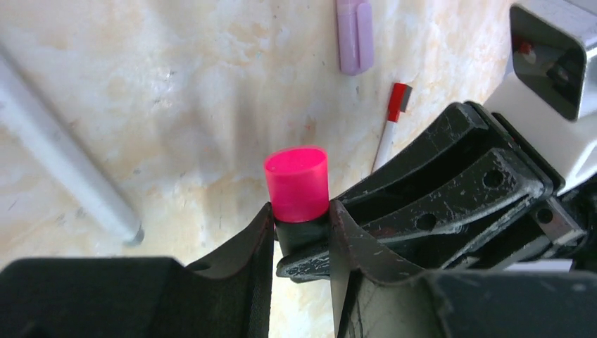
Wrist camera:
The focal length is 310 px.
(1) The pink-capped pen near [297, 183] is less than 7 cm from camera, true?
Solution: Nope.
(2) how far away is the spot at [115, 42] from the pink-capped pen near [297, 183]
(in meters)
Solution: Around 0.094 m, point to point.
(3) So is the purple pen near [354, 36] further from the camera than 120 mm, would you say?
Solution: Yep.
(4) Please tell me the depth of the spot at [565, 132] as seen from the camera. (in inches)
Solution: Estimated at 4.9 in.
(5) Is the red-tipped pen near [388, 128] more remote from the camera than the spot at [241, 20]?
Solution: Yep.
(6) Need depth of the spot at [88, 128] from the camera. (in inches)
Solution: Around 4.9 in.
